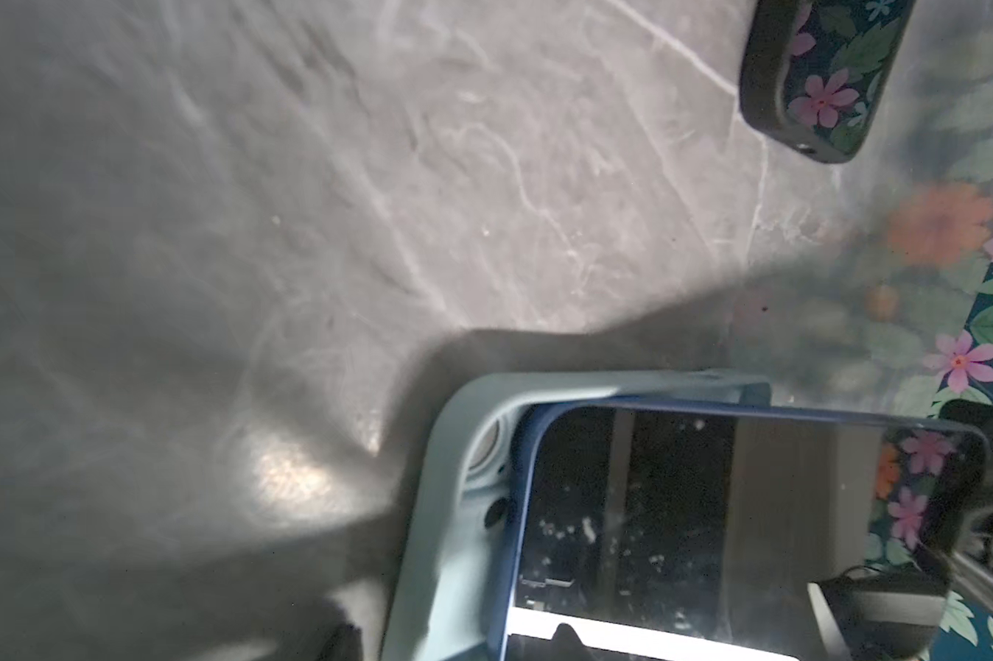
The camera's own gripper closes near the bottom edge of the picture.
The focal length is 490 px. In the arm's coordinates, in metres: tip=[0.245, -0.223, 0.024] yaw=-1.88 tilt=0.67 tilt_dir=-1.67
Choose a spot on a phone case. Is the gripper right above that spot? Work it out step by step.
Phone case: at (437, 536)
Where the gripper would land: (429, 628)
Error right in the picture ≈ 0.002 m
Error up in the picture ≈ 0.020 m
Picture right, in the arm's axes = (cos(yaw), sin(yaw)) = (cos(-1.88), sin(-1.88)) = (-0.304, -0.953)
Picture up, in the arm's axes = (-sin(yaw), cos(yaw)) = (0.953, -0.304)
Move = error right * picture right + error up * picture up = 0.002 * (-0.304, -0.953) + 0.020 * (0.953, -0.304) = (0.018, -0.008) m
New position = tip + move = (0.245, -0.223) + (0.018, -0.008) = (0.263, -0.231) m
Distance to move = sqrt(0.018^2 + (-0.008)^2) = 0.01970 m
Lined up (within 0.02 m)? 0.01970 < 0.02, so yes
